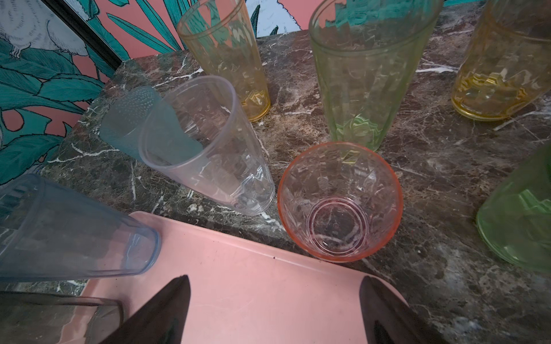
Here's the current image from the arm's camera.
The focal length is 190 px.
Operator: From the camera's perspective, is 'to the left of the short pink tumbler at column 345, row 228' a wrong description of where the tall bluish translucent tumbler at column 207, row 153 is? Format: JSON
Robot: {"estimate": "no"}
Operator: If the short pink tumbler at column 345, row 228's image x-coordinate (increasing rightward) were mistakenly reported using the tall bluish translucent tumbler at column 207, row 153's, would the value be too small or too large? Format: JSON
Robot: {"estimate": "too small"}
